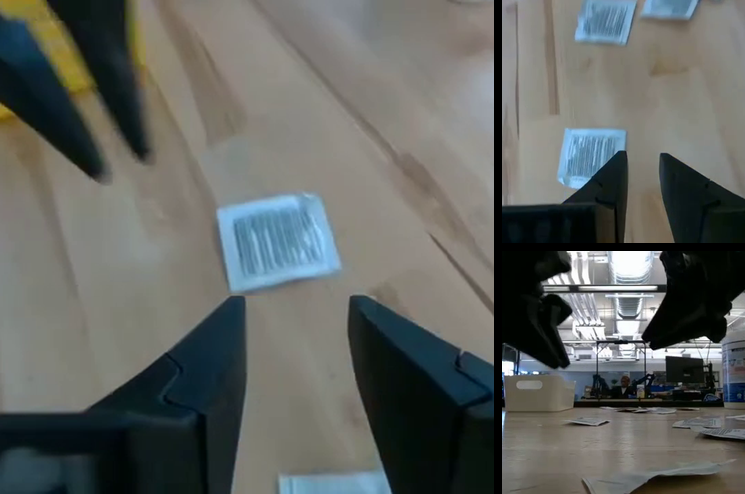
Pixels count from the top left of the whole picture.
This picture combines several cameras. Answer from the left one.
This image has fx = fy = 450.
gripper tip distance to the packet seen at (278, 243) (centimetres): 12.5
